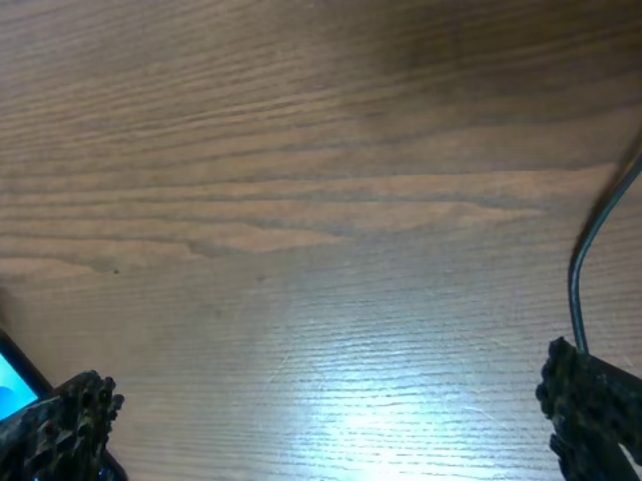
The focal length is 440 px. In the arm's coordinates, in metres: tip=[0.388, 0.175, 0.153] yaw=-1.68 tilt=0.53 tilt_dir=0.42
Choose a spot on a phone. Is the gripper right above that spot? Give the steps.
Phone: at (2, 385)
Spot straight below the gripper: (389, 305)
Gap right in the picture ≈ -0.285 m
Gap up in the picture ≈ -0.071 m
Picture right, in the arm's axes = (cos(yaw), sin(yaw)) = (cos(-1.68), sin(-1.68)) = (-0.109, -0.994)
Picture up, in the arm's axes = (-sin(yaw), cos(yaw)) = (0.994, -0.109)
Move = gap right × picture right + gap up × picture up = -0.285 × (-0.109, -0.994) + (-0.071) × (0.994, -0.109) = (-0.040, 0.291) m
Goal = tip + move = (0.388, 0.175) + (-0.040, 0.291) = (0.348, 0.466) m
Length of the move = √((-0.040)² + 0.291²) = 0.294 m
Lined up (within 0.02 m)? 0.294 ≥ 0.02, so no
